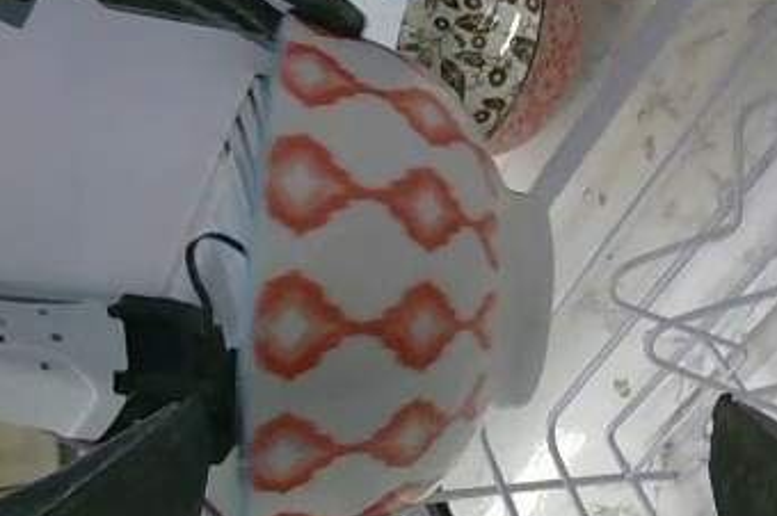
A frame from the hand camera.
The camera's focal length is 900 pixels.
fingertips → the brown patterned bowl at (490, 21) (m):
0.350
